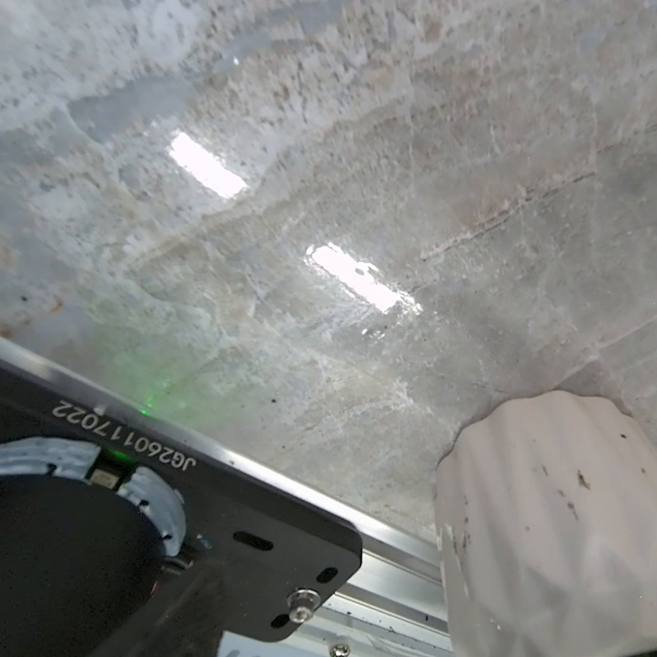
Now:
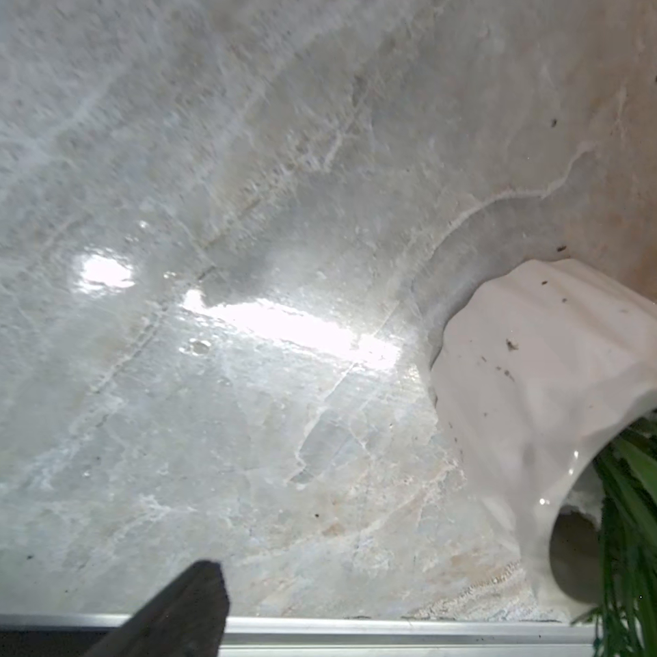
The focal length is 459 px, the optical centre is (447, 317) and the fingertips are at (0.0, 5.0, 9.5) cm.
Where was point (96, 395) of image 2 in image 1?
[420, 262]
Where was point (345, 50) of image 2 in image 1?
out of view
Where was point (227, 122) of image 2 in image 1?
out of view
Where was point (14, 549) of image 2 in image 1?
[265, 387]
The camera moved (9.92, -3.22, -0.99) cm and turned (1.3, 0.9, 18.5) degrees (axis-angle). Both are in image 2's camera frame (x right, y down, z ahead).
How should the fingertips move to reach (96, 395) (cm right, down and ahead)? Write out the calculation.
Same point in image 1: (420, 262)
Lens distortion: small
Without the rotation = (420, 262) rotated by (-1.3, -0.9, -18.5) degrees = (399, 285)
Disparity in x = 399 − 96 = 303 px
Pixels from centre = 399 − 447 = -48 px
Depth = (focal length × move right − pixels from centre × move ahead) ÷ disparity = (459 × 9.92 − (-48) × (-0.99)) ÷ 303 = (4553.28 − 47.52) ÷ 303 = 4505.76 ÷ 303 = 14.9 cm
Right of the camera ≈ -11.4 cm
Down from the camera ≈ 2.3 cm
Offset = (right, down, depth) − fingertips = (-11.4, 2.3, 14.9) − (0.0, 5.0, 9.5) = (-11.4, -2.7, 5.4) cm
Between the fingers? no
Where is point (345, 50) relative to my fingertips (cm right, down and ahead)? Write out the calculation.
Same point in image 1: out of view, so can't triangulate
Depth ≈ 13.2 cm
Right of the camera ≈ -2.9 cm
Down from the camera ≈ -7.2 cm
Offset = (right, down, depth) − fingertips = (-2.9, -7.2, 13.2) − (0.0, 5.0, 9.5) = (-2.9, -12.2, 3.7) cm
Between the fingers? no
